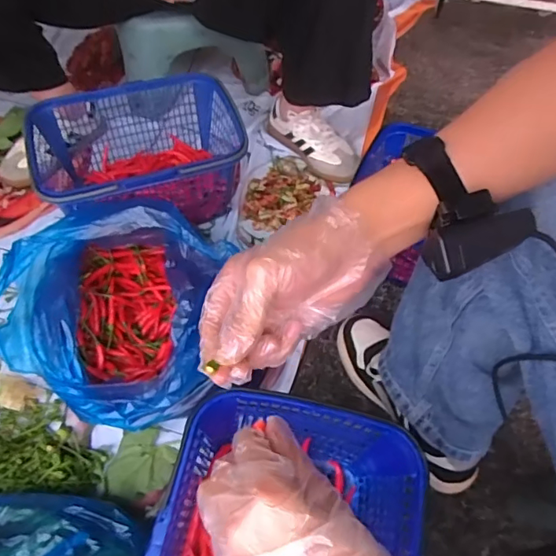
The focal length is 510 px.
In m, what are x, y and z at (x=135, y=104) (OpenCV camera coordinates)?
(-0.247, -0.301, 0.889)

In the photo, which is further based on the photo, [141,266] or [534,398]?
[141,266]

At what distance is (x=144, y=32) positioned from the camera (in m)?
0.92

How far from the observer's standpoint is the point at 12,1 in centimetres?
75.7

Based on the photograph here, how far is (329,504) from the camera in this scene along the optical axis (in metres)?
0.31

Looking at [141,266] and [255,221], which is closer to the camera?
[141,266]

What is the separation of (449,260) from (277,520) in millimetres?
185

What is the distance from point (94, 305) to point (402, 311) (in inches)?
17.03

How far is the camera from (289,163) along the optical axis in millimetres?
1004

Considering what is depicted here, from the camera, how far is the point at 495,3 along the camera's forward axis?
1413 mm

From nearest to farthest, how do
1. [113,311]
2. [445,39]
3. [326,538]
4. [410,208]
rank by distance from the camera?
[326,538] → [410,208] → [113,311] → [445,39]

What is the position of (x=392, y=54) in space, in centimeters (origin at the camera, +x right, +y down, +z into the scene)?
(26.3, -51.5, 118.4)

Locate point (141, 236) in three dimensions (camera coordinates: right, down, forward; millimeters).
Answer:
(-193, -59, 723)

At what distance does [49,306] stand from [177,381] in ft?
0.72

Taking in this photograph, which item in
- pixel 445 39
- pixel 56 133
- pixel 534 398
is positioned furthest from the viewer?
pixel 445 39

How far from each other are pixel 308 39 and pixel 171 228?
1.201ft

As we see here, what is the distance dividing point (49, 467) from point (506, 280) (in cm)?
58.0

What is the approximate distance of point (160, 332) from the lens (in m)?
0.77

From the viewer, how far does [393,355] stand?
66.4 cm

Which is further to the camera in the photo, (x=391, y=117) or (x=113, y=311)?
(x=391, y=117)

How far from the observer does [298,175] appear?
98.9 centimetres

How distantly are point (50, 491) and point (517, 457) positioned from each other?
24.77 inches

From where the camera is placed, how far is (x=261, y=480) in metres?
0.29
